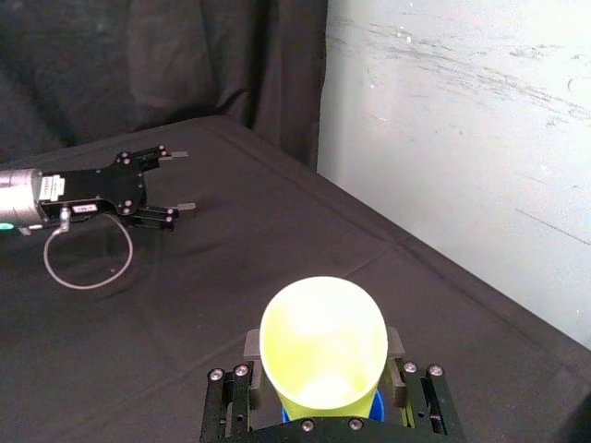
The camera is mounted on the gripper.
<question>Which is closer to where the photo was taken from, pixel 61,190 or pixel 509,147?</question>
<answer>Pixel 61,190.</answer>
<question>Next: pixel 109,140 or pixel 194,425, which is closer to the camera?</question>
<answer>Pixel 194,425.</answer>
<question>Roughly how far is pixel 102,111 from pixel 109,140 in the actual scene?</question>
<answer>6.0 centimetres.</answer>
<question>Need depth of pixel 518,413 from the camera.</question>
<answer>31.5 centimetres.</answer>
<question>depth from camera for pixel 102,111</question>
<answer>74.3 centimetres.</answer>
